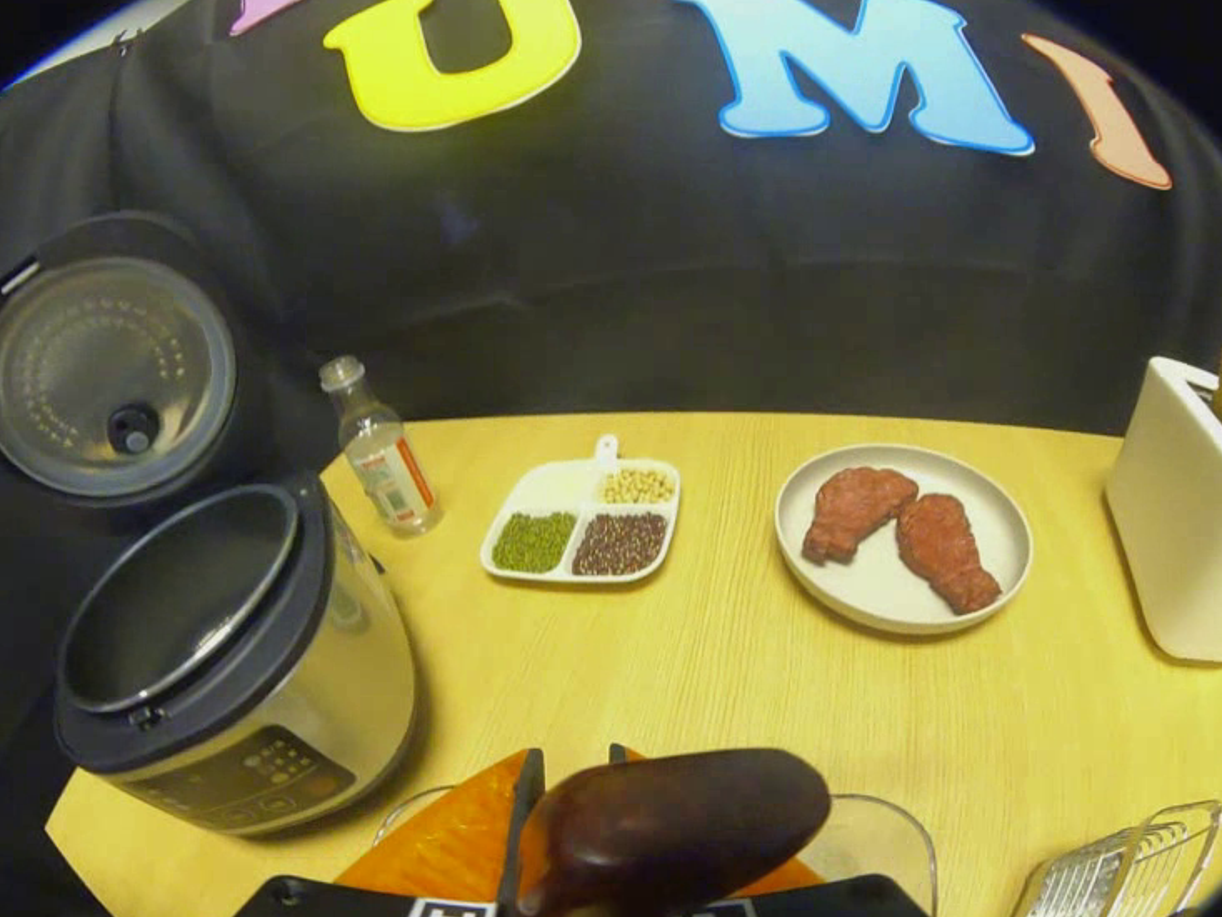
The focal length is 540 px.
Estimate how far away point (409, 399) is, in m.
0.767
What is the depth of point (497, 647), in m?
0.393
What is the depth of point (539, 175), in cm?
49.7
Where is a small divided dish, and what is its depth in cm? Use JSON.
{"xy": [562, 487], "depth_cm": 52.3}
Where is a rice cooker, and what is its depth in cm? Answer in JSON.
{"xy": [235, 676], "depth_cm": 19.7}
